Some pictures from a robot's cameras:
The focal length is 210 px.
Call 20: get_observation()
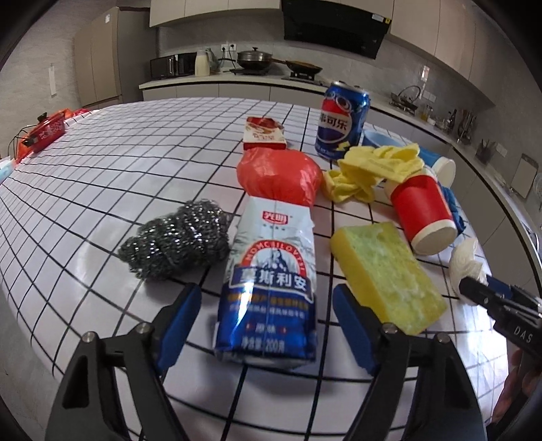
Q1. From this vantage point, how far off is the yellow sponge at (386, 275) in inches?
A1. 5.0

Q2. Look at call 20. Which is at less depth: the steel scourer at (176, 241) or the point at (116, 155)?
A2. steel scourer at (176, 241)

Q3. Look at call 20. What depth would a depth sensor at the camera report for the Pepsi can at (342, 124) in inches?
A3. 8.9

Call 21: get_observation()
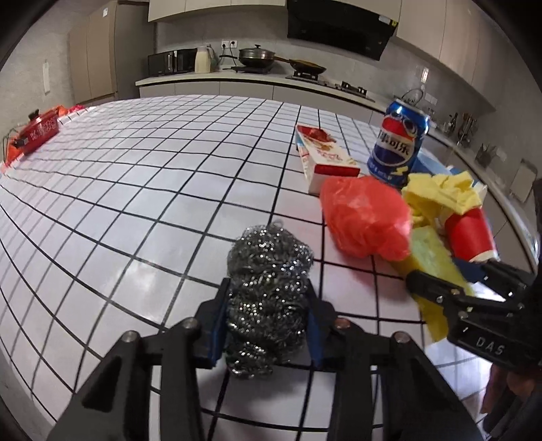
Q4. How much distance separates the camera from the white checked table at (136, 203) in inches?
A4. 6.6

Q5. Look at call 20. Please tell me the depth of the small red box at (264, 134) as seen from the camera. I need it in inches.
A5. 9.4

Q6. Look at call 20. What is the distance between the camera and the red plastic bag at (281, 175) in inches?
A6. 5.7

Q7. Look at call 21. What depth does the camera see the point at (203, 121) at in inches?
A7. 12.4

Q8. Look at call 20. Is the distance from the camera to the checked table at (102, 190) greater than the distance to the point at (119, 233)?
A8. Yes.

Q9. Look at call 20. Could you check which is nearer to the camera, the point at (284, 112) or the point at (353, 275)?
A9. point at (353, 275)

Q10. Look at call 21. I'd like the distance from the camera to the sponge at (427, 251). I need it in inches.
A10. 5.3

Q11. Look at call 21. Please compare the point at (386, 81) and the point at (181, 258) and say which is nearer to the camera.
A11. point at (181, 258)

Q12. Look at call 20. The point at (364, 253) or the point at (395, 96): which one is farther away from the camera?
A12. point at (395, 96)

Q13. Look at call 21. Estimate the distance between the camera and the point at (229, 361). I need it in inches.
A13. 3.3

